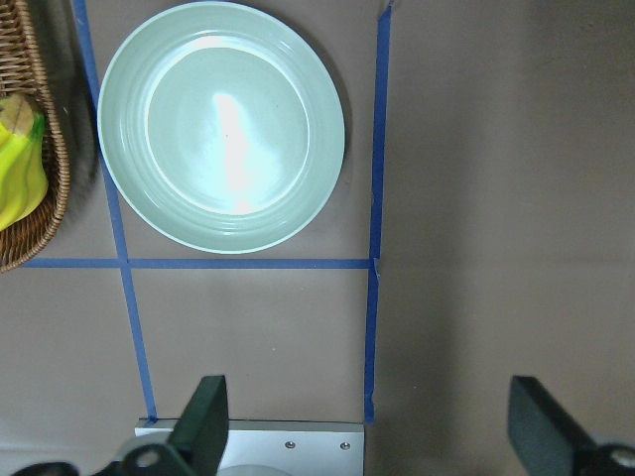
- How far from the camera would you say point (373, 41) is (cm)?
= 36.2
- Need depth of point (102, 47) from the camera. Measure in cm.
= 36.7
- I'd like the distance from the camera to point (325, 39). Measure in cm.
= 36.2
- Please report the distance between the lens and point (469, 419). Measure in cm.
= 49.8
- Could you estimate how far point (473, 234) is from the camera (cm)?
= 42.0
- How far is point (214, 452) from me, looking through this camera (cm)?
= 12.7
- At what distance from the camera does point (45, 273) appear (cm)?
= 44.6
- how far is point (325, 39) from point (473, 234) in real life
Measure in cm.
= 21.1
